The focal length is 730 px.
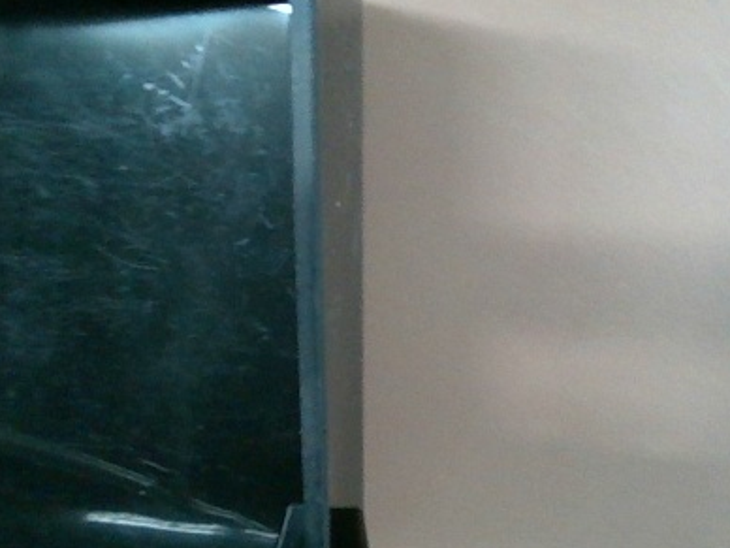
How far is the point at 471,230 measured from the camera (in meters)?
0.240

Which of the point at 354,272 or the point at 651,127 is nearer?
the point at 354,272

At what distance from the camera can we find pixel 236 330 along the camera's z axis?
0.773ft

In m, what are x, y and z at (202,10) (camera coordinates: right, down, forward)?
(-0.048, -0.078, 0.217)

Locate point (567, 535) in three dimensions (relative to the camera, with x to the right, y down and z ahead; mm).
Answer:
(73, 95, 259)

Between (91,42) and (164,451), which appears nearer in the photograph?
(91,42)

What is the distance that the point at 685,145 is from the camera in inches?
9.07

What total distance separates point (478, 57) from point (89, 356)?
16.0 cm

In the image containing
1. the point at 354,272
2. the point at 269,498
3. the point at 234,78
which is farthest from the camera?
the point at 269,498

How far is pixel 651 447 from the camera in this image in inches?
9.86

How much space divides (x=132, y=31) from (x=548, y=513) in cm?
21.2

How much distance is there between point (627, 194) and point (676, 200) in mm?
16

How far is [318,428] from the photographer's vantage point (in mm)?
122

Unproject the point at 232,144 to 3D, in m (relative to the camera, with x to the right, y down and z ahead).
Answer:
(-0.040, -0.039, 0.224)

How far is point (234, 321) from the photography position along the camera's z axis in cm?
23.5

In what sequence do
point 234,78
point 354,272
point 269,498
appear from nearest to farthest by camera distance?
point 354,272 < point 234,78 < point 269,498

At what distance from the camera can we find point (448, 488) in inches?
10.16

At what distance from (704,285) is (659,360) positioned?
29 mm

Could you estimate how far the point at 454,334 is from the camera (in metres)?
0.247

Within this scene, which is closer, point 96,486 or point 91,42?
point 91,42

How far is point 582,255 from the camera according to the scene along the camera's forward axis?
239 mm

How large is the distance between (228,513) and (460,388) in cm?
9.0

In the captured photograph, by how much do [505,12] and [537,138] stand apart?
40 mm
